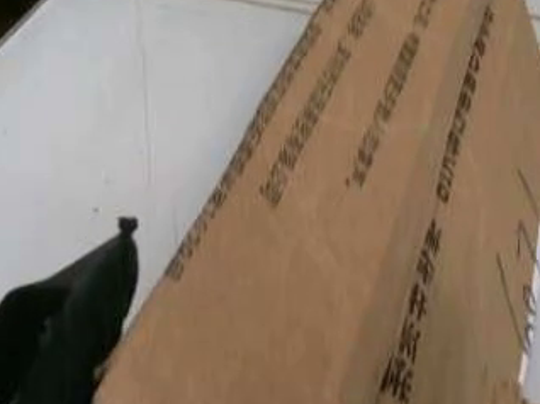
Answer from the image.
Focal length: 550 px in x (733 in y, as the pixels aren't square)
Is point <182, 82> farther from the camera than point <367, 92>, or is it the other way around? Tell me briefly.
Point <182, 82> is the more distant one.

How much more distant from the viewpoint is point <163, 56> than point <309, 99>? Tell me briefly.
Around 14.3 cm, I think.

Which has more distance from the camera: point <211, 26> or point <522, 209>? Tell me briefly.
Point <211, 26> is deeper.

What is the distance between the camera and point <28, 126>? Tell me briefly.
Roughly 23.4 cm.

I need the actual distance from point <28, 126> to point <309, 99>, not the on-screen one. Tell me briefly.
I get 15.6 cm.

